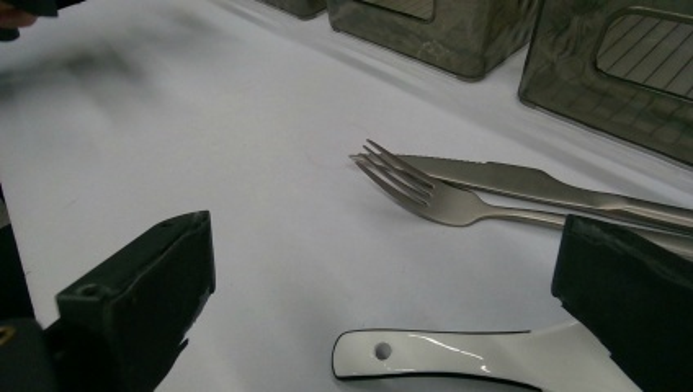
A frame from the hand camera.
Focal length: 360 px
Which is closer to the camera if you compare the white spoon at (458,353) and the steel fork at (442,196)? the white spoon
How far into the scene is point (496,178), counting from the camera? 17.3 cm
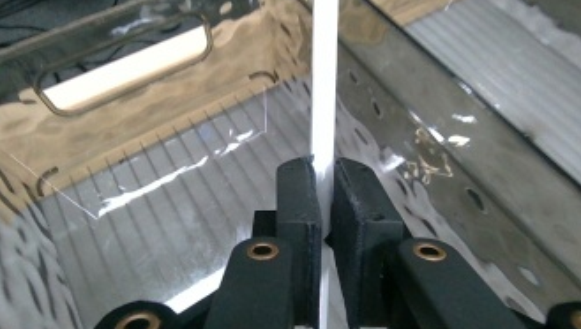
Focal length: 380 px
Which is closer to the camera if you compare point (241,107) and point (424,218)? point (424,218)
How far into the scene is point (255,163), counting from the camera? 21.5 cm
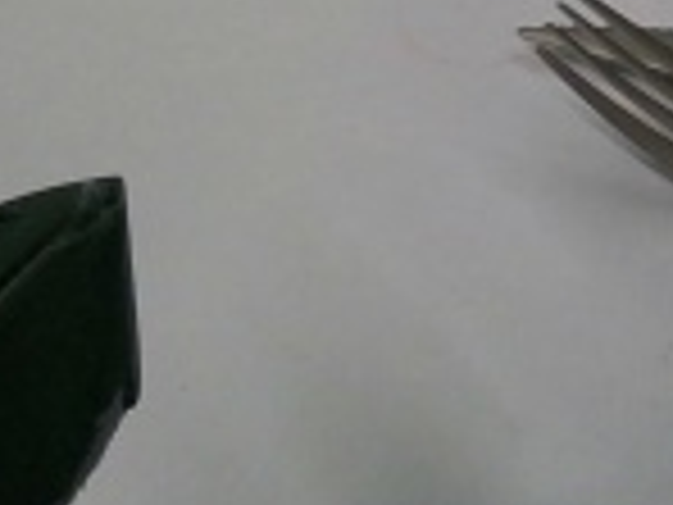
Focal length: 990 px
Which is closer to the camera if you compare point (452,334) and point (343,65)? point (452,334)
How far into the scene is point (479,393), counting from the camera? 15.1 cm
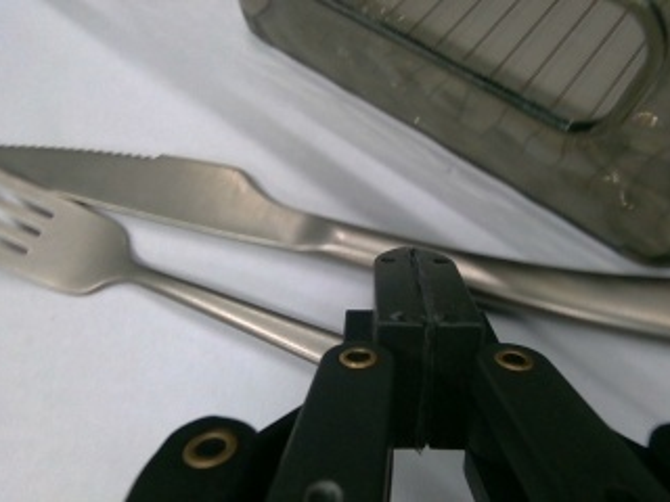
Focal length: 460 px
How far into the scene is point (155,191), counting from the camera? 13.1 cm
